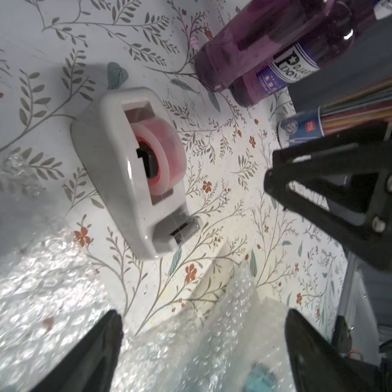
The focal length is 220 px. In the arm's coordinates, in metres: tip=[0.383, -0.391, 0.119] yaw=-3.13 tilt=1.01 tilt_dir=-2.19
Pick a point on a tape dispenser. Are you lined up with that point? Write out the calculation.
Tape dispenser: pixel (131, 170)
Where the gripper would land if it went straight down: (112, 297)
Error right in the image ≈ -0.014 m (measured parallel to the ground, though from here the point appears right of the landing spot)
Error up in the image ≈ 0.076 m
Image right, in the arm's axes = (cos(yaw), sin(yaw)) = (cos(-3.13), sin(-3.13)) = (-1.000, -0.012)
Image up, in the arm's axes = (-sin(yaw), cos(yaw)) = (0.012, -1.000)
Move = error right × image right + error up × image up = -0.014 × (-1.000, -0.012) + 0.076 × (0.012, -1.000) = (0.015, -0.076) m
Goal = tip + move = (0.383, -0.391) + (0.015, -0.076) = (0.398, -0.467) m
Length of the move = √(0.015² + (-0.076)²) = 0.077 m
Lined up (within 0.02 m)? 0.077 ≥ 0.02, so no
